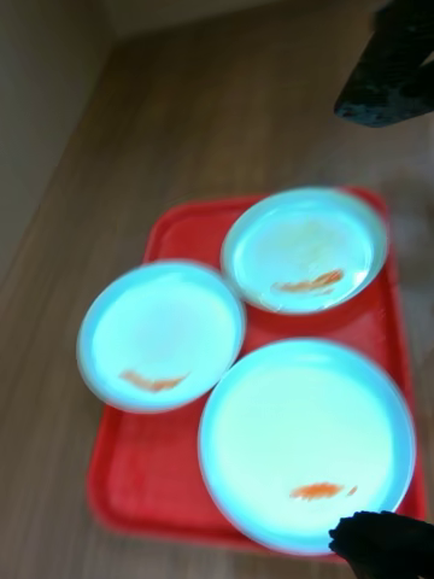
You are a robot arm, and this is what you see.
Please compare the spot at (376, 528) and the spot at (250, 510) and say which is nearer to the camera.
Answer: The spot at (376, 528).
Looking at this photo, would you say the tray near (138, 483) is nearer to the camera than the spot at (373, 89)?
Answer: No.
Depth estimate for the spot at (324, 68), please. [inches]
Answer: 27.2in.
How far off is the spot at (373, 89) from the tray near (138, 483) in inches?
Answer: 14.8in.
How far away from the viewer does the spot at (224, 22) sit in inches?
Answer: 34.9in.
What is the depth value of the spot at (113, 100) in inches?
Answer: 31.8in.
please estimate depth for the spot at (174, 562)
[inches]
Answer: 12.5in.
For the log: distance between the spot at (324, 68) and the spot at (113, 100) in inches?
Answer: 16.0in.
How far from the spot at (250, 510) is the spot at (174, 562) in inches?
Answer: 3.2in.
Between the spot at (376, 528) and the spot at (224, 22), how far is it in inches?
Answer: 40.2in.
